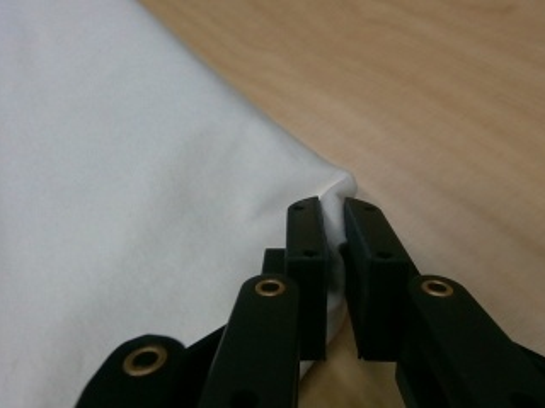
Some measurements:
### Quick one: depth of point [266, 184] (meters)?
0.107 m

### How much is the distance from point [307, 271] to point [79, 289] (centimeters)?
6.8 cm

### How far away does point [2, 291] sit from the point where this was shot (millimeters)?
113 mm

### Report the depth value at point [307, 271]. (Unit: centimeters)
7.3 cm

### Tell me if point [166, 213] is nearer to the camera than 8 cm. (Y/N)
N

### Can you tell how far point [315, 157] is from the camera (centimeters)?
11.5 cm

